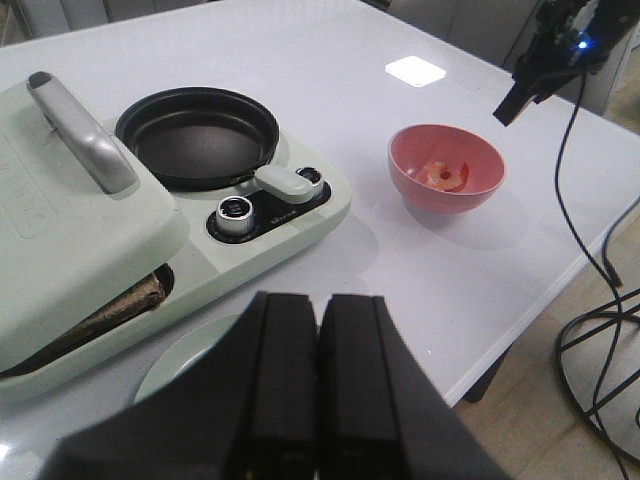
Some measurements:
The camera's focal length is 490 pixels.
(1) Would you say pixel (572, 35) is behind pixel (200, 118), depth-wise, from the camera's view?
Solution: no
(2) What's the depth of pixel (168, 377) in this frame? Answer in a sentence.
Solution: The estimated depth of pixel (168, 377) from the camera is 386 mm.
(3) Looking at this photo, what's the depth of pixel (362, 234)? Answer in a sentence.
Solution: The camera is separated from pixel (362, 234) by 544 mm.
(4) Quick one: pixel (222, 410) or pixel (609, 19), which is farther out from the camera? Answer in a sentence.
Solution: Given pixel (609, 19) and pixel (222, 410), the farther one from the lens is pixel (609, 19).
(5) dist pixel (609, 19) to pixel (200, 118)? Answer in a sentence.
Solution: The real-world distance between pixel (609, 19) and pixel (200, 118) is approximately 411 mm.
